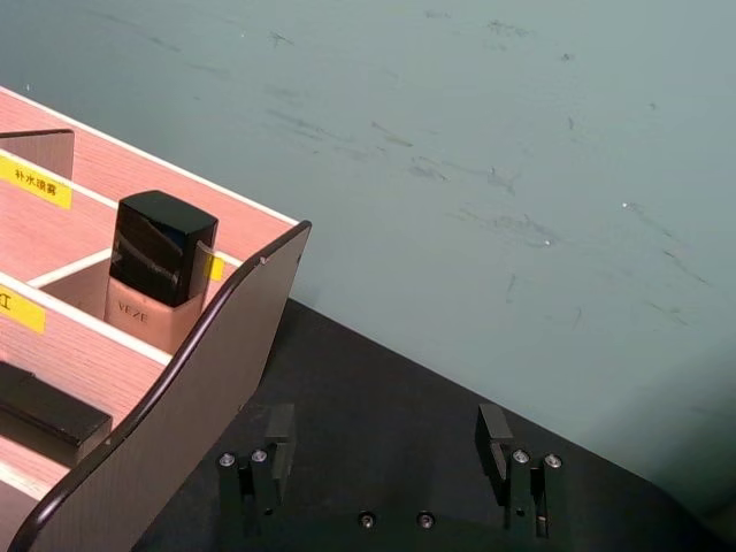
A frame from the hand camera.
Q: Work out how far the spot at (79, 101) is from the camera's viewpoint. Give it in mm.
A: Roughly 471 millimeters.
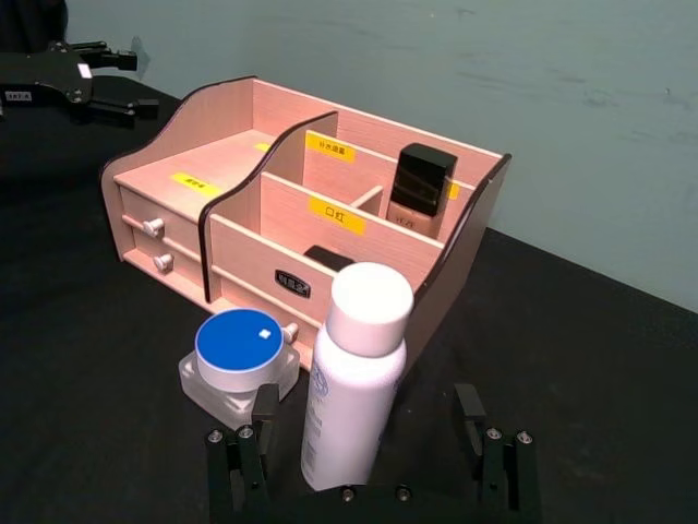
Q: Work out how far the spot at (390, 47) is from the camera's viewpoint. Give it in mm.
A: Roughly 521 millimeters.
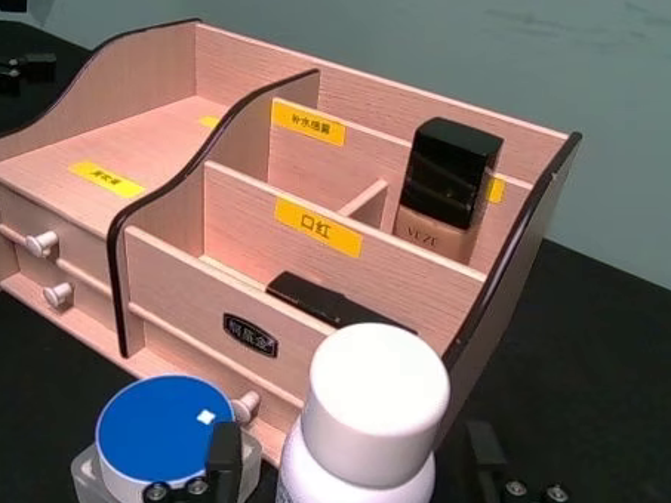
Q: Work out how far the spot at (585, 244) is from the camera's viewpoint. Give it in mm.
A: Roughly 493 millimeters.
